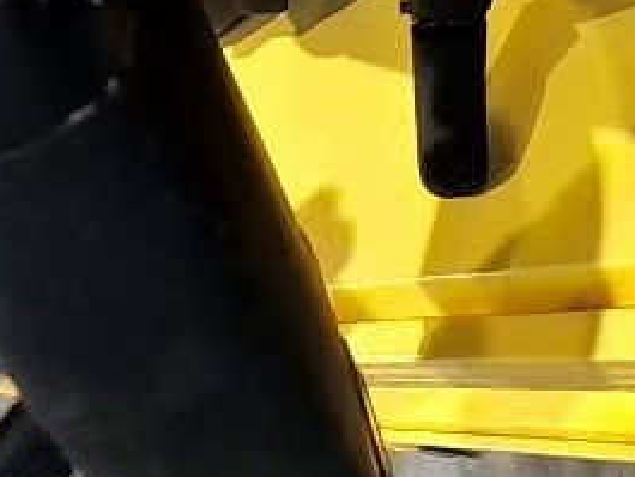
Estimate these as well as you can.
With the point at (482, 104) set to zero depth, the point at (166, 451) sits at -0.085 m.
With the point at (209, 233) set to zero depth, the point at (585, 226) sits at 0.096 m.
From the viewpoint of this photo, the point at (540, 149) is 0.164 m away.
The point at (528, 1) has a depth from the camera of 0.177 m.
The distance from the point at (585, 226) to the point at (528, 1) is 0.061 m.
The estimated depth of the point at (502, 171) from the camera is 0.168 m.
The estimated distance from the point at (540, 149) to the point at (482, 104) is 0.022 m.
